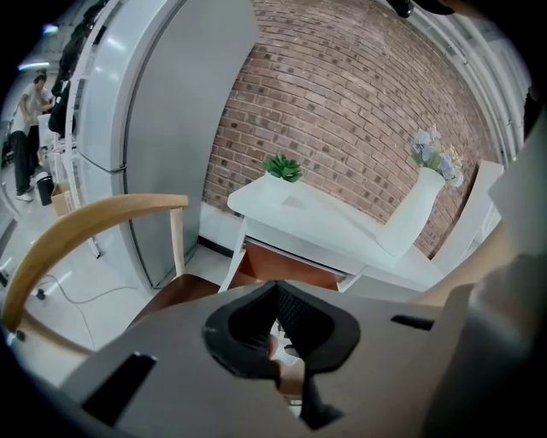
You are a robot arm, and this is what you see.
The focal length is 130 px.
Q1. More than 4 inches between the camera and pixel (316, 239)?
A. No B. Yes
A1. B

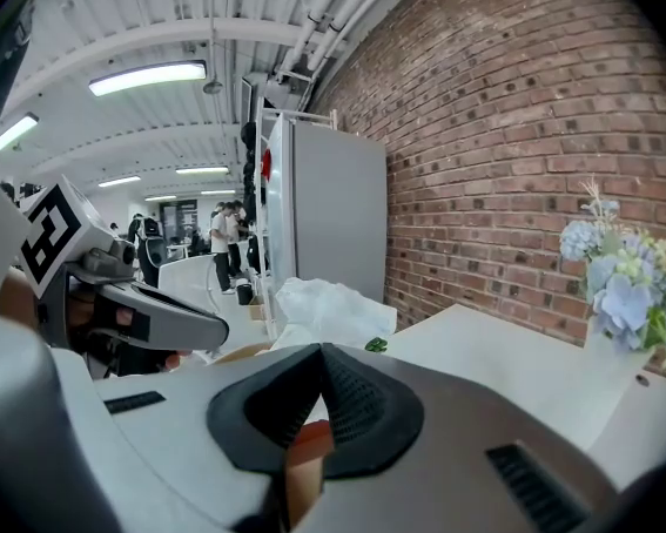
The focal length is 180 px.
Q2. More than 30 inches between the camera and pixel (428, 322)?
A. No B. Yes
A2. A

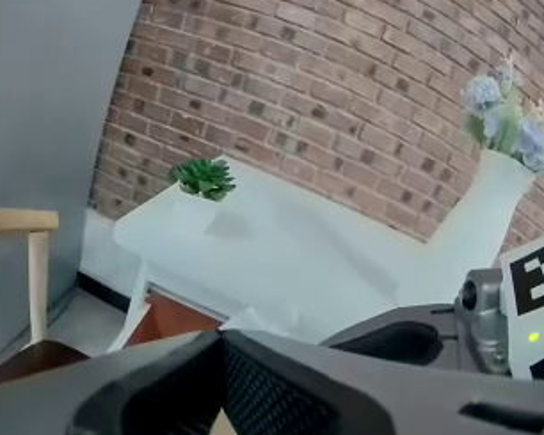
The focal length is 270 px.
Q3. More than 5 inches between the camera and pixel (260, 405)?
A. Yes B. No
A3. B

